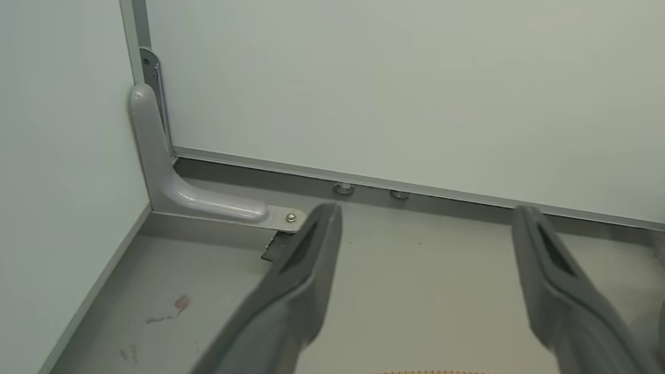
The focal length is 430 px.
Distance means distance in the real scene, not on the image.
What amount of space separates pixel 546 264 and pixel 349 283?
601 millimetres

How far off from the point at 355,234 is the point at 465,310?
0.228 meters

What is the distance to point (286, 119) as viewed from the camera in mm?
691

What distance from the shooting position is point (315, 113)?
2.219 feet

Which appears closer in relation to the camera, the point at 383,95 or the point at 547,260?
the point at 547,260

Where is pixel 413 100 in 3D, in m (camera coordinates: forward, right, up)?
(0.642, 0.125, 0.135)

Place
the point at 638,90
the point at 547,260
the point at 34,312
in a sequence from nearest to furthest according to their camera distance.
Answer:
the point at 547,260 → the point at 34,312 → the point at 638,90

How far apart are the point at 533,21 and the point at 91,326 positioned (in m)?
0.704

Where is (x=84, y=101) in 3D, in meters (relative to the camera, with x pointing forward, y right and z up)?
(0.457, -0.235, 0.083)

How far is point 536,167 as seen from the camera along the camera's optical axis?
69.1cm

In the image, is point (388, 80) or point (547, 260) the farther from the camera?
point (388, 80)

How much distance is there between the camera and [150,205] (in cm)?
64.0

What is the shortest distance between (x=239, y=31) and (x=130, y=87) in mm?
162

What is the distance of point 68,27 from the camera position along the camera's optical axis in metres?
0.413

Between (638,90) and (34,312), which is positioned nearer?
(34,312)

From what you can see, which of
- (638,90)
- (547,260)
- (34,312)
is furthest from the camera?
(638,90)

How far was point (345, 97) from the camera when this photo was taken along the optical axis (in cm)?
65.4

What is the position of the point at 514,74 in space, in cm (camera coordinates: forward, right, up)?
(59.5, 27.0, 17.0)

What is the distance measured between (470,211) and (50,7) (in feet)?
2.303

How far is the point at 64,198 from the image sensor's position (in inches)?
17.83

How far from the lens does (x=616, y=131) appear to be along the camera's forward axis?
63.1cm

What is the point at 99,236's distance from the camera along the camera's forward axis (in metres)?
0.526

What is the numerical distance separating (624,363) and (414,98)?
609mm
